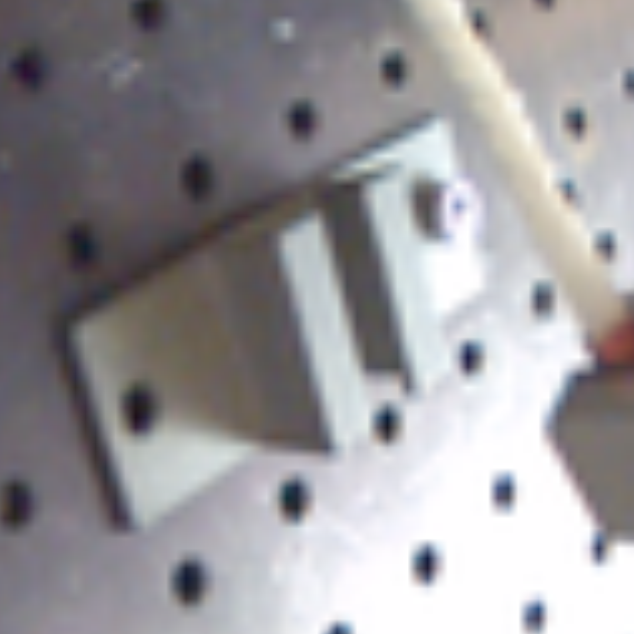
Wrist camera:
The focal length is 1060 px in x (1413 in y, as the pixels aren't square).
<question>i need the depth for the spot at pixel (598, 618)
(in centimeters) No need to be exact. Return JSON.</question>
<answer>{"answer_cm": 25}</answer>
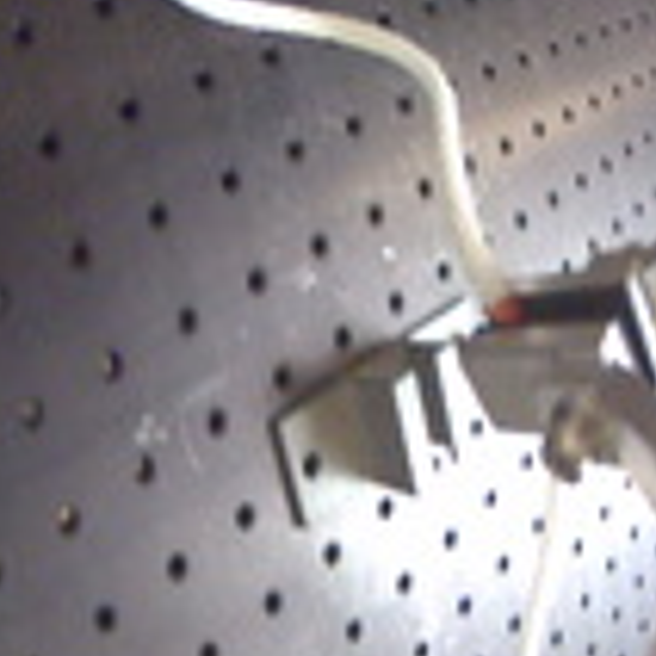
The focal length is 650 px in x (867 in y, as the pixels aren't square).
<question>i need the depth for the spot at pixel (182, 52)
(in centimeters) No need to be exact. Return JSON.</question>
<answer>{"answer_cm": 18}</answer>
